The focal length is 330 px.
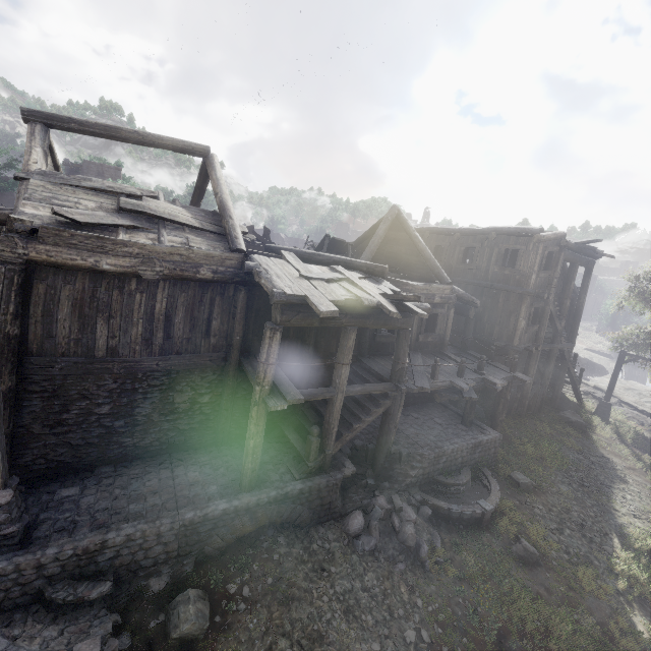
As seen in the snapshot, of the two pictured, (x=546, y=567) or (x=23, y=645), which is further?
(x=546, y=567)

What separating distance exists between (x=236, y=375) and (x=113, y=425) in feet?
10.8

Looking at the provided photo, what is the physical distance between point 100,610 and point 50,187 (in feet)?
30.0

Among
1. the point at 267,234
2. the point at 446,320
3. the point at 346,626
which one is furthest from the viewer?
the point at 267,234

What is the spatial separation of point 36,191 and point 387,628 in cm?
1289

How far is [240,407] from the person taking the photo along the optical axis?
10.2 m

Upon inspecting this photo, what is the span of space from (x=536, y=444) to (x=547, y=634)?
9433mm

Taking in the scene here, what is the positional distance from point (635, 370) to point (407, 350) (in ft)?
182

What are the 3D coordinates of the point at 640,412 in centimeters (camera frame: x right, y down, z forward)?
(2528, 698, 2614)

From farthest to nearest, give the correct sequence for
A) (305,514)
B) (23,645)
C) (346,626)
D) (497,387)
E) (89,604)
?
(497,387) > (305,514) > (346,626) > (89,604) > (23,645)

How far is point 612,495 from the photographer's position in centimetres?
1401

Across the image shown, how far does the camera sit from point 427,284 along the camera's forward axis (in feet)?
43.7

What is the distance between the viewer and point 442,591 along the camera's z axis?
8578 millimetres

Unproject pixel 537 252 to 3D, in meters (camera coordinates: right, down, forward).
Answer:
(10.17, -3.49, 15.60)

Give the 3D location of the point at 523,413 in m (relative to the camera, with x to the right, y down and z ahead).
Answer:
(10.94, 4.87, 18.00)

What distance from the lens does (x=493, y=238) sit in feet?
56.6

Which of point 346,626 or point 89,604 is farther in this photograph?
point 346,626

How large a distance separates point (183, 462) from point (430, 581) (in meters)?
7.49

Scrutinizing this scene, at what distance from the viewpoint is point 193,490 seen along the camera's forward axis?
27.0ft

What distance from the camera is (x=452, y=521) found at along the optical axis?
1061 cm

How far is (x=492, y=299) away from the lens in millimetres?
17188

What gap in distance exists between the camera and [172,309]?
27.8 ft
